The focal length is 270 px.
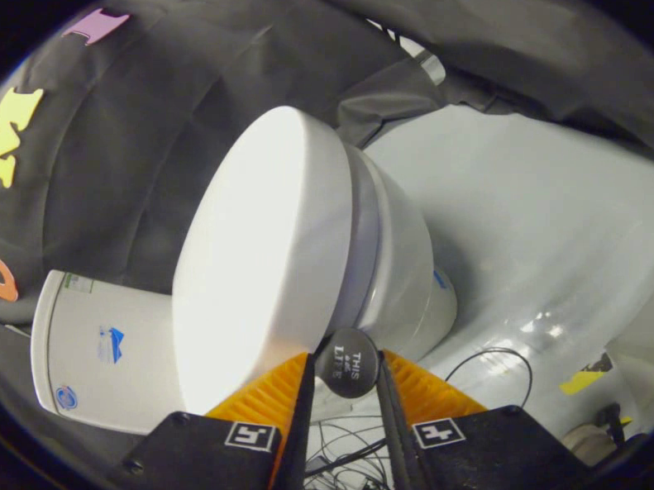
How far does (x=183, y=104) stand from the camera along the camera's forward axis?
611 mm

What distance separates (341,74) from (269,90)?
0.229m

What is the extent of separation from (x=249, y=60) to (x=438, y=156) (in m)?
0.651

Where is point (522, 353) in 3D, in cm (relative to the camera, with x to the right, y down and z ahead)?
(36.9, 23.8, 36.2)

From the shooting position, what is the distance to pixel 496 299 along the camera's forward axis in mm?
445

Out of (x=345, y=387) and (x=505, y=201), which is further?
(x=505, y=201)

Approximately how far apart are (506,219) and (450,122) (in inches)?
15.67

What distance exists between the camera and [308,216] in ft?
0.494

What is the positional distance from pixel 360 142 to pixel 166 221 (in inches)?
30.08

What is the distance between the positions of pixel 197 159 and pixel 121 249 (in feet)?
1.601

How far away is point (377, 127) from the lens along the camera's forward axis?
811mm

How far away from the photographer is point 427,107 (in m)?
0.691

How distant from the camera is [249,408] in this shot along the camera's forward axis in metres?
0.086

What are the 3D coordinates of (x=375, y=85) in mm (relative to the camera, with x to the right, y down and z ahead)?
(145, -592, 699)

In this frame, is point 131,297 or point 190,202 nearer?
point 131,297

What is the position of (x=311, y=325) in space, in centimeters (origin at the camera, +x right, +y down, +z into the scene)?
(-1.0, 5.4, 15.0)

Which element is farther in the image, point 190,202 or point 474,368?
point 190,202

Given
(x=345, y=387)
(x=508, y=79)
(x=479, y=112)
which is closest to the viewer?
(x=345, y=387)

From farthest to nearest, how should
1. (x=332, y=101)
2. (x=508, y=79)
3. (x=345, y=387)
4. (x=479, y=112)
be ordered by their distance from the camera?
1. (x=332, y=101)
2. (x=479, y=112)
3. (x=508, y=79)
4. (x=345, y=387)

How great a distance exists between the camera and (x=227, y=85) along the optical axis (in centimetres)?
62.9

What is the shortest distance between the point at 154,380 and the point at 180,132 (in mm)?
772

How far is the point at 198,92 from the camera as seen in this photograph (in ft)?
1.982

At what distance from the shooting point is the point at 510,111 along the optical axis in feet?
1.588
